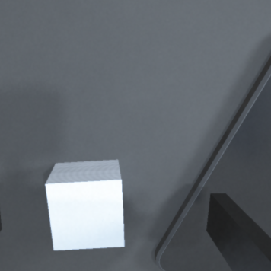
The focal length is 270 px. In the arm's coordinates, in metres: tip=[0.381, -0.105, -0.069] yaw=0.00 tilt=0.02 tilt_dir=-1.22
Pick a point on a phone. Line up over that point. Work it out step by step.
Phone: at (270, 160)
Spot straight below the gripper: (104, 191)
Offset right in the picture: about 0.091 m
Offset up in the picture: about 0.023 m
Picture right, in the arm's axes = (cos(yaw), sin(yaw)) = (cos(0.00), sin(0.00)) = (1.000, 0.000)
Picture up, in the arm's axes = (-sin(yaw), cos(yaw)) = (0.000, 1.000)
Move = offset right * picture right + offset up * picture up = 0.091 * (1.000, 0.000) + 0.023 * (0.000, 1.000) = (0.091, 0.023) m
New position = tip + move = (0.381, -0.105) + (0.091, 0.023) = (0.472, -0.082) m
Distance to move = sqrt(0.091^2 + 0.023^2) = 0.094 m
Lined up already (within 0.02 m)? 0.094 >= 0.02, so no
